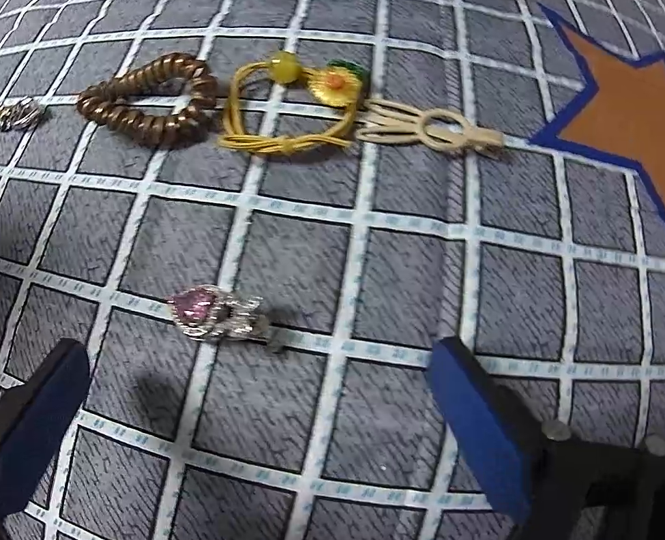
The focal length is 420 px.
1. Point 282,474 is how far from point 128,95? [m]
Around 0.16 m, point to point.
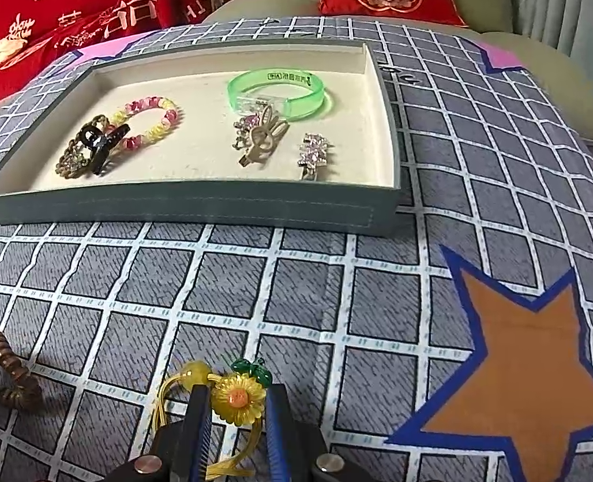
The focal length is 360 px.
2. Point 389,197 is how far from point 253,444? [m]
Around 0.12 m, point to point.
